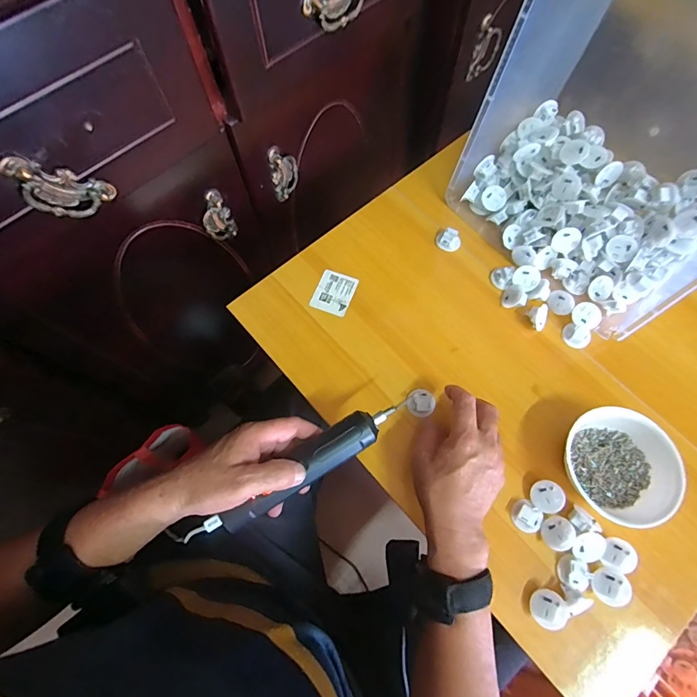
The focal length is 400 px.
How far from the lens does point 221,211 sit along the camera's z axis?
532mm

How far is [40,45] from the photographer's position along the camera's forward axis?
289 millimetres

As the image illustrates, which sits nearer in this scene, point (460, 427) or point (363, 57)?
point (460, 427)

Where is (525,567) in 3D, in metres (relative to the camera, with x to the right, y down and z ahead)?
(0.186, 0.230, 0.413)

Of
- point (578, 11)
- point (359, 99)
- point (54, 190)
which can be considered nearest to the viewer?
point (54, 190)

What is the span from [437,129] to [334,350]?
0.457m

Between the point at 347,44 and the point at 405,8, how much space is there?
3.74 inches

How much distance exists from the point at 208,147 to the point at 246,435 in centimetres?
32.0

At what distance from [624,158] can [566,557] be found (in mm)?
474

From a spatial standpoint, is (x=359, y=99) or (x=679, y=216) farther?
(x=359, y=99)

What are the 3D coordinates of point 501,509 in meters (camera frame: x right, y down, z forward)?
(0.170, 0.178, 0.436)

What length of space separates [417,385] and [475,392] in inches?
2.72

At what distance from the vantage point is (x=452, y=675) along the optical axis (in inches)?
12.37

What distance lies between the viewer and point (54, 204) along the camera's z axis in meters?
0.367

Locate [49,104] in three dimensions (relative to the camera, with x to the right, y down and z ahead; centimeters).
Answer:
(-23.3, -18.9, 31.7)

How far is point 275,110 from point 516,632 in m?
0.622

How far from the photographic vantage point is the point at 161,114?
1.252ft

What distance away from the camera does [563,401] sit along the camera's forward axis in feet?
1.532

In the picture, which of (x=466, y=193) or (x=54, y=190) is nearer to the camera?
(x=54, y=190)

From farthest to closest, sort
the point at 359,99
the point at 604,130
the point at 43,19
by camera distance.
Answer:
1. the point at 359,99
2. the point at 604,130
3. the point at 43,19

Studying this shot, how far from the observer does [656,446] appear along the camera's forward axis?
0.418m

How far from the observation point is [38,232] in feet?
1.244

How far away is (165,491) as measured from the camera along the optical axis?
33.7cm
